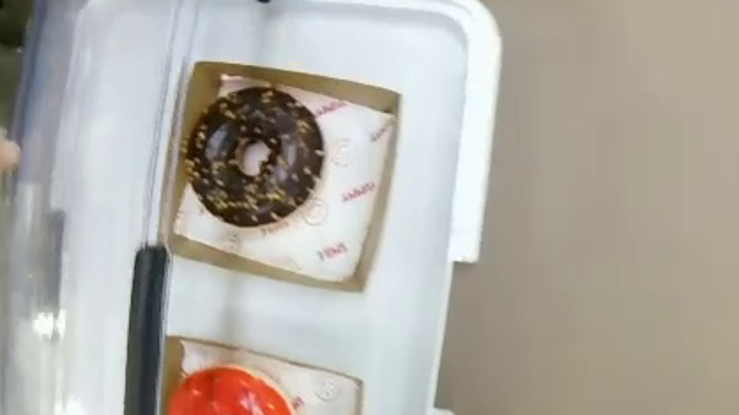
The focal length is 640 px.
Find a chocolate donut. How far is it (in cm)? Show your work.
Location: (248, 117)
Endpoints: (193, 187), (318, 124)
Apparent size = √((318 - 193)² + (187 - 124)²) = 140 px
Actual size ≈ 9.1 cm
Depth = focal length × actual size / apparent size = 640 × 9.1 / 140 = 41.6 cm
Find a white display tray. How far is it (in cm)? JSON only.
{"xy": [419, 41], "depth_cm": 41.4}
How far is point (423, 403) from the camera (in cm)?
41.9
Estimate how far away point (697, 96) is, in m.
0.41
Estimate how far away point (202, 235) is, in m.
0.43
